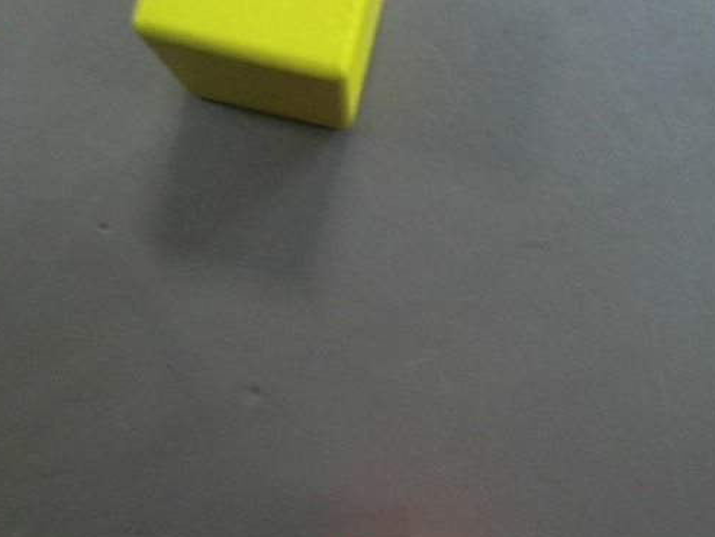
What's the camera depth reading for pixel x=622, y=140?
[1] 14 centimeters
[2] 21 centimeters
[2]

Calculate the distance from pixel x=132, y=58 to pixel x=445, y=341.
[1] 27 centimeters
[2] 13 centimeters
[2]

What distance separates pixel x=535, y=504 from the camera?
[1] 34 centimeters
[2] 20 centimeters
[2]

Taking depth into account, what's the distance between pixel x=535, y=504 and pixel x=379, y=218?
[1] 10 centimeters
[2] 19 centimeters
[1]

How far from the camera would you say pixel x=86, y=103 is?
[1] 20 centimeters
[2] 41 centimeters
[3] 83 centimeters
[1]

